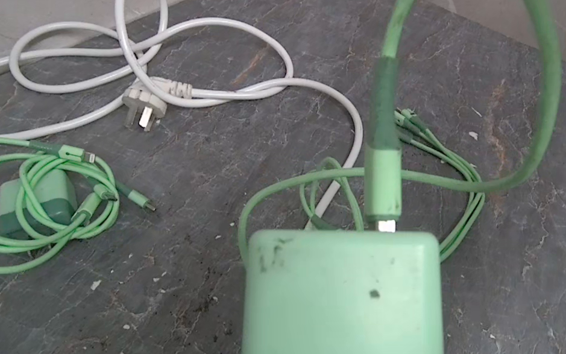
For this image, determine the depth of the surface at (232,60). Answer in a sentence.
From the viewpoint of this photo, the surface at (232,60) is 44.7 cm away.
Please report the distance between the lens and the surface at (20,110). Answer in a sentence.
From the viewpoint of this photo, the surface at (20,110) is 40.7 cm away.
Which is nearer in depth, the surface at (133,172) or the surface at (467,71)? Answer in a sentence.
Between the surface at (133,172) and the surface at (467,71), the one closer to the camera is the surface at (133,172).
